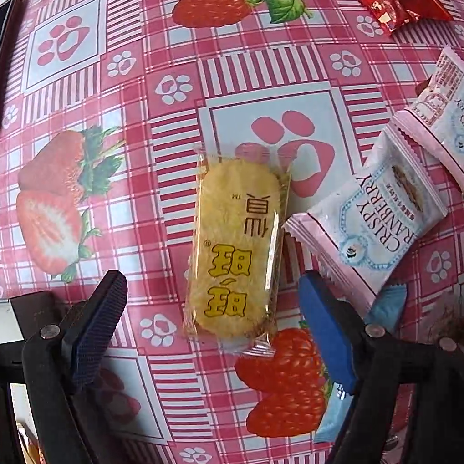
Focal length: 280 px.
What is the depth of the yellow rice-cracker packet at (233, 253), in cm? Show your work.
Physical size ≈ 3.6 cm
Opposite edges: (192, 249), (279, 258)
Apparent size = √((279 − 192)² + (258 − 249)²) = 87 px
Distance = focal length × physical size ÷ apparent size = 280 × 3.6 ÷ 87 = 11.6 cm
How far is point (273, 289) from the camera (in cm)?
11.1
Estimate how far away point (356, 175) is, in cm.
10.8
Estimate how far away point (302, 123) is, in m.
0.128
